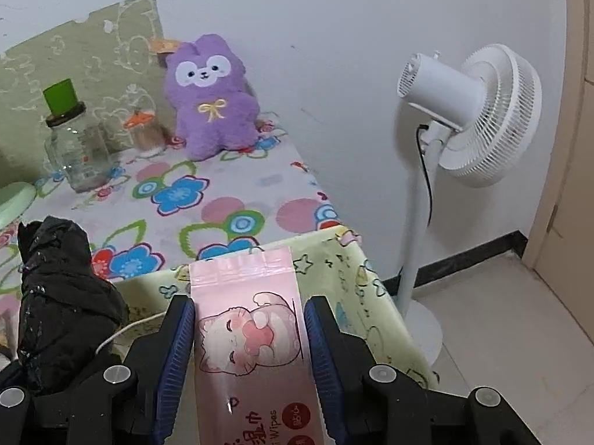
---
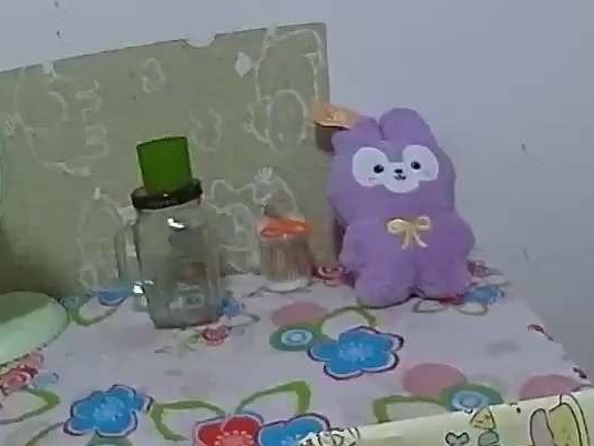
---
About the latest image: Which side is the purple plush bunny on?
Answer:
right
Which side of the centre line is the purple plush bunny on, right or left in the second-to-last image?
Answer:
left
